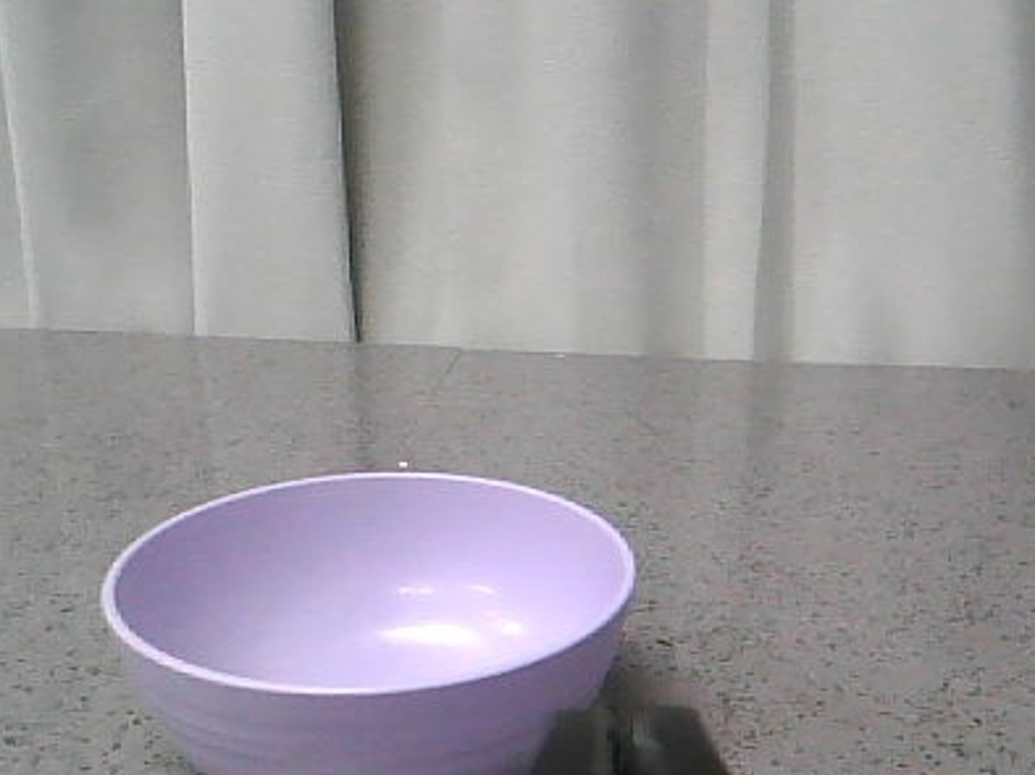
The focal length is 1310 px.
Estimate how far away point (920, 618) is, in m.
0.45
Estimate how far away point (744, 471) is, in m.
0.58
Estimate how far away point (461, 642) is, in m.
0.38
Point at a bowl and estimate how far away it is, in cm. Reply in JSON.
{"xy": [361, 644], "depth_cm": 38.0}
